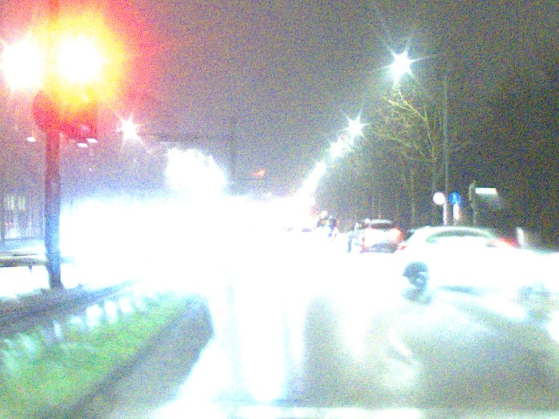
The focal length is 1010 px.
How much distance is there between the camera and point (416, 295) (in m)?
23.9

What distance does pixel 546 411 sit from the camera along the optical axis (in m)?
8.82

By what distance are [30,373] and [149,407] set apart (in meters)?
1.10

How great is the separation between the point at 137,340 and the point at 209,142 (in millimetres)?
37134

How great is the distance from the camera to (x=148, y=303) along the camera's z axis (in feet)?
55.3

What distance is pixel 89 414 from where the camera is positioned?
8155 mm

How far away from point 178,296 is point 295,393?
30.8 ft

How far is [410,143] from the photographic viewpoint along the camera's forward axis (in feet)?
198

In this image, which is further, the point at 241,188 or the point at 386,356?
the point at 241,188

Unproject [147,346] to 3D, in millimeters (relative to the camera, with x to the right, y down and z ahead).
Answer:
(-1590, 1575, 12129)

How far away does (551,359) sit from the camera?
12140 millimetres

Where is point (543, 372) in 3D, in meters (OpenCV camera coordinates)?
(2.93, 1.72, 11.11)

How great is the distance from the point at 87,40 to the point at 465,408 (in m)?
6.29

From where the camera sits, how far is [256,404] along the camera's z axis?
29.3 feet

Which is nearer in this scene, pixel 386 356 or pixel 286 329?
pixel 386 356

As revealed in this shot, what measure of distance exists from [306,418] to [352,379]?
2351mm

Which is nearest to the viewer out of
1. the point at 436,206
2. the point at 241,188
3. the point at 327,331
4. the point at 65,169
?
the point at 65,169

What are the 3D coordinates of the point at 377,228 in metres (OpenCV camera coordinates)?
(4.99, 0.94, 51.17)

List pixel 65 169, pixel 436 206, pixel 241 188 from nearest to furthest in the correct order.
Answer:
pixel 65 169 < pixel 241 188 < pixel 436 206

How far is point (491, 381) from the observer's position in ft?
34.0

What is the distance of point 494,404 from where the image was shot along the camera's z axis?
9064 millimetres

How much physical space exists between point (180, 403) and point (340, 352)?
4.10 metres

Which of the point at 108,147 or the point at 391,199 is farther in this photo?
the point at 391,199
